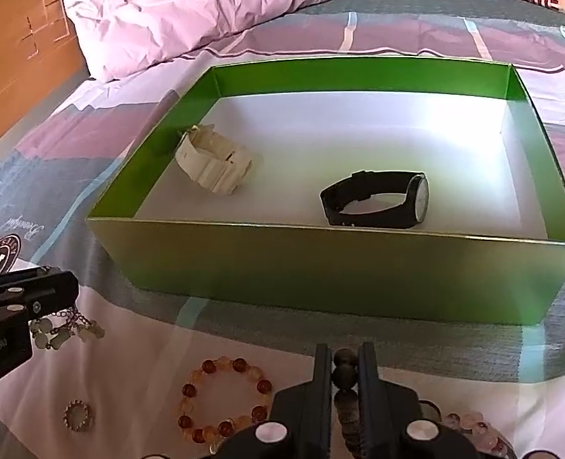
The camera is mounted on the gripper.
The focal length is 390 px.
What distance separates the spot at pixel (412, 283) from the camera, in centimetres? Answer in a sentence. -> Along the camera's viewing axis, the spot at pixel (412, 283) is 19 cm out.
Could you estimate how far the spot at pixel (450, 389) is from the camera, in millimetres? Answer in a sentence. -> In camera coordinates, the spot at pixel (450, 389) has a depth of 176 mm.
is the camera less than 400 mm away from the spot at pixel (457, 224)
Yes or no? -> Yes.
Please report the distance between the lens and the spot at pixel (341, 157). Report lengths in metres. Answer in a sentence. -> The spot at pixel (341, 157) is at a depth of 0.33 m.
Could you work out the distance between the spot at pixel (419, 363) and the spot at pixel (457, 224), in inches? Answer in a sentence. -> A straight line from the spot at pixel (419, 363) to the spot at pixel (457, 224) would be 4 in long.
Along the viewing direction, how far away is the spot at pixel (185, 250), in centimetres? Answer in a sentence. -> Looking through the camera, the spot at pixel (185, 250) is about 21 cm away.
